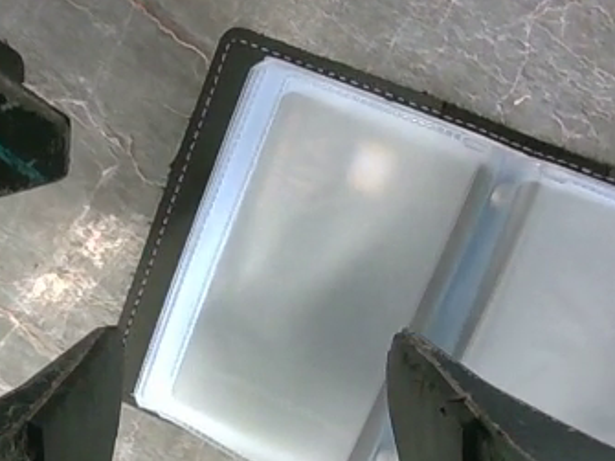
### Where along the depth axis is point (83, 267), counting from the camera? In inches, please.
7.7 inches

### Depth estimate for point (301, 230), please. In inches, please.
7.1 inches

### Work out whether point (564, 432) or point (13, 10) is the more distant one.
Point (13, 10)

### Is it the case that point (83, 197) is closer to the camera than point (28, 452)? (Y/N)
N

